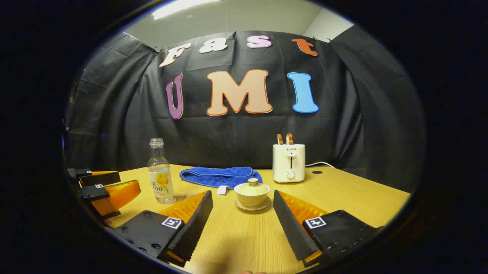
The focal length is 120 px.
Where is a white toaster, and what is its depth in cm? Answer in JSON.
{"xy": [288, 153], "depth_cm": 44.0}
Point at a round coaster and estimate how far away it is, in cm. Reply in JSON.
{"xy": [267, 203], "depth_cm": 27.6}
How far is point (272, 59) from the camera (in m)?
0.655
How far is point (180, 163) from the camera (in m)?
0.766
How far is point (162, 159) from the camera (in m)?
0.257
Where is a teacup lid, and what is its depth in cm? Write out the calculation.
Location: (253, 188)
Opposite edges: (240, 186), (267, 186)
Apparent size = 267 − 240 = 27 px
Physical size ≈ 6.6 cm
Depth = focal length × physical size / apparent size = 120 × 6.6 / 27 = 29.3 cm
